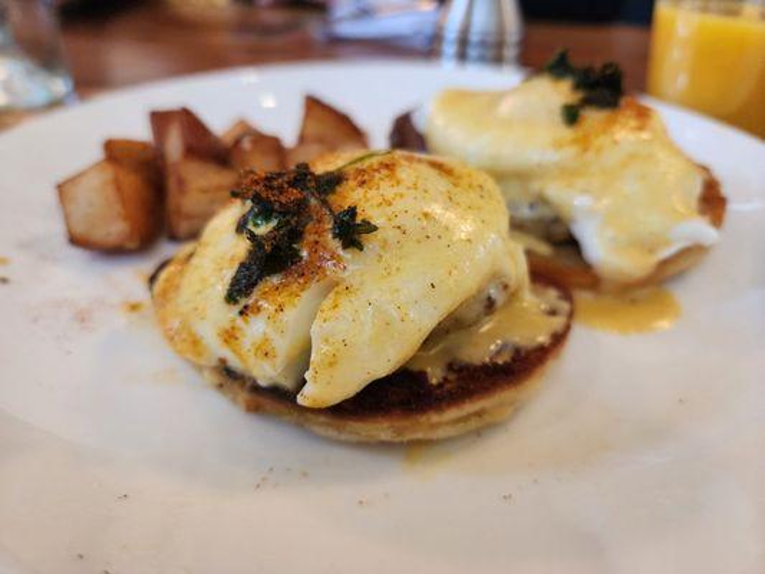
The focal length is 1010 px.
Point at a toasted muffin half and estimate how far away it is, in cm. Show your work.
Location: (396, 391)
Endpoints: (201, 373), (531, 393)
Apparent size = sqrt((531 - 201)**2 + (393 - 373)**2) = 331 px
Real size ~ 7.5 cm
Depth = focal length * real size / apparent size = 1010 * 7.5 / 331 = 22.9 cm
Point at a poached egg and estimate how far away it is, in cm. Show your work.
Location: (352, 284)
Endpoints: (168, 339), (507, 230)
Apparent size = sqrt((507 - 168)**2 + (339 - 230)**2) = 356 px
Real size ~ 7.8 cm
Depth = focal length * real size / apparent size = 1010 * 7.8 / 356 = 22.1 cm
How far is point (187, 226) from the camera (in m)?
0.29
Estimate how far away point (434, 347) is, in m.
0.24
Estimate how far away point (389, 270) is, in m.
0.22
